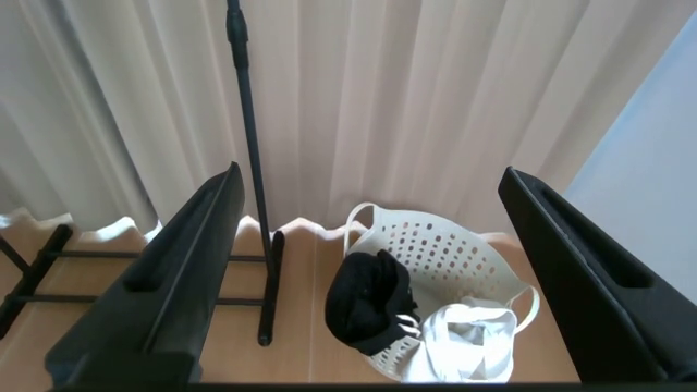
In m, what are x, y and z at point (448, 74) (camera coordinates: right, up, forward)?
(0.258, 0.305, 0.891)

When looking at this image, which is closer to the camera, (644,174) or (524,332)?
(644,174)

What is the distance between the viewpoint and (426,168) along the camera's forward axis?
1.124m

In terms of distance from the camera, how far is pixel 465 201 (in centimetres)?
125.2

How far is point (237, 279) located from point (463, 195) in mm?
814

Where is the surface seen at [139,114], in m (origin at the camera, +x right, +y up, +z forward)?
(-0.547, 0.215, 0.937)

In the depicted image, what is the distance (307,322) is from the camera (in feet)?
3.546

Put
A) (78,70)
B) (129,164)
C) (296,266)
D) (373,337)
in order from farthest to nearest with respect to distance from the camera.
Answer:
(296,266)
(129,164)
(78,70)
(373,337)

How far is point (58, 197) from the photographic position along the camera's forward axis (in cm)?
118.0

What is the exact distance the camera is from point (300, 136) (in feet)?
3.446

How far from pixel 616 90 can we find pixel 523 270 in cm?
66.5

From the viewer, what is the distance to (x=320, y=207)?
1.244 metres

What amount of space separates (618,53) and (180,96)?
1086mm

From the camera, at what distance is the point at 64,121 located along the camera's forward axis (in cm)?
97.3

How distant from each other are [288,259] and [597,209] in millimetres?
985

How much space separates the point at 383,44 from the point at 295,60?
0.221 metres

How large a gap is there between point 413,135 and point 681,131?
2.027 feet

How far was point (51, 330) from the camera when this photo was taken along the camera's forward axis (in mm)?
1004

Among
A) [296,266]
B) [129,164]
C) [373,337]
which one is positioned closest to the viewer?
[373,337]

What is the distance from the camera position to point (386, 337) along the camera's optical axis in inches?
27.80

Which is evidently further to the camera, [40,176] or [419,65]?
[40,176]

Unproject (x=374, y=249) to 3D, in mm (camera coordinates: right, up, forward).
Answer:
(80, -153, 1003)

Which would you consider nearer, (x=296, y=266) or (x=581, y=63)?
(x=581, y=63)
